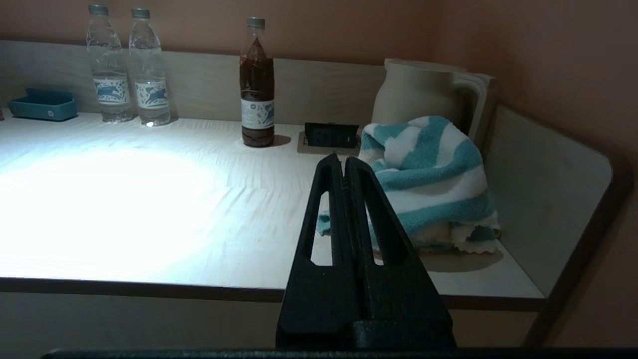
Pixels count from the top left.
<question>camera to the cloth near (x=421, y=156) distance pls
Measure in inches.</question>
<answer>about 14.7 in</answer>
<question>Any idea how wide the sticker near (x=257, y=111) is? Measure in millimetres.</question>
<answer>about 60 mm</answer>
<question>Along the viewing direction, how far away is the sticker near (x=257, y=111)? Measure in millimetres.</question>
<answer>about 601 mm</answer>
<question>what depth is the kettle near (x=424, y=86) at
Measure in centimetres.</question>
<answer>about 45.0 cm</answer>
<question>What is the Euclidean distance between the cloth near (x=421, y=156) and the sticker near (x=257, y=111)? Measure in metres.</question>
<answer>about 0.342 m</answer>
